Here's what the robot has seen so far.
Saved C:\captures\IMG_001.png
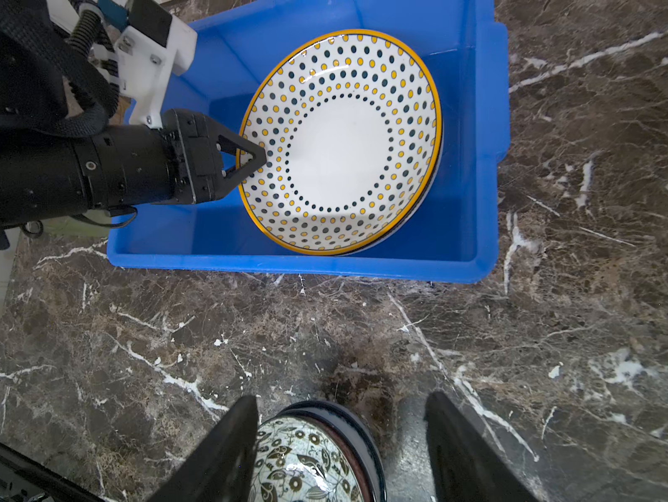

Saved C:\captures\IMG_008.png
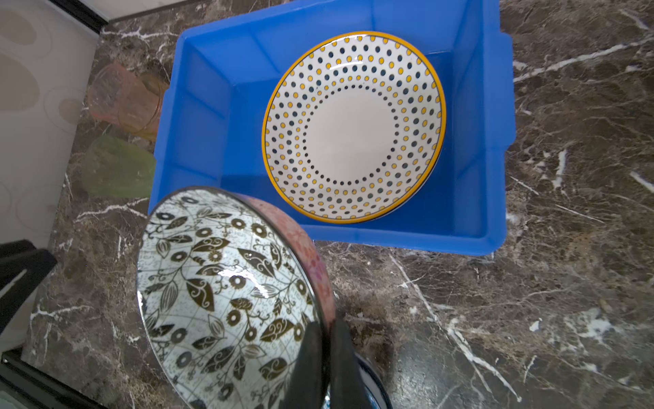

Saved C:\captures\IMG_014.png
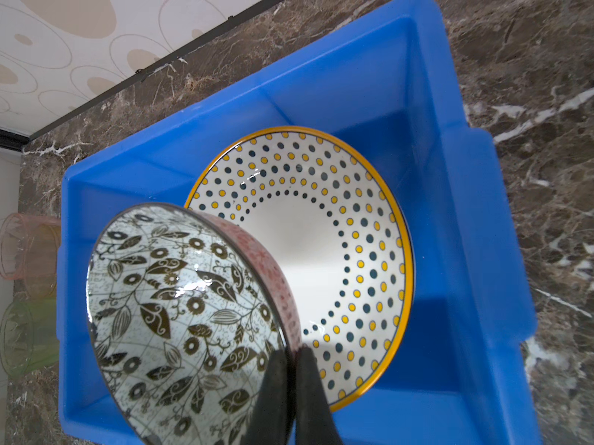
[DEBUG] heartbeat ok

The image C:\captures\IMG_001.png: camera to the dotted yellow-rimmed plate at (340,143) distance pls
around 0.287 metres

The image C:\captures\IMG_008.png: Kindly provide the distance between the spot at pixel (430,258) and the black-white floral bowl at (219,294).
around 0.220 metres

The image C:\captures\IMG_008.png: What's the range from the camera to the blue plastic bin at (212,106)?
around 0.346 metres

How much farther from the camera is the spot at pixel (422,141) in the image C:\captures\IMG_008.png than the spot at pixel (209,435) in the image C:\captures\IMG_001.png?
0.164 metres

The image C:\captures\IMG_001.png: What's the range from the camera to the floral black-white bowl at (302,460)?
around 0.255 metres

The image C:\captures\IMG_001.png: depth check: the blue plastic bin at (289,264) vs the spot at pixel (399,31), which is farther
the spot at pixel (399,31)

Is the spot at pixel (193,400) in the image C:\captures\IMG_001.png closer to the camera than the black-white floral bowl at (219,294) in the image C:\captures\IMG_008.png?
no

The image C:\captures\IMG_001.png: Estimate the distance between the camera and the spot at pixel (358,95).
around 0.285 metres

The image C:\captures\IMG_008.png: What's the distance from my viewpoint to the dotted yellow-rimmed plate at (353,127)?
around 0.277 metres

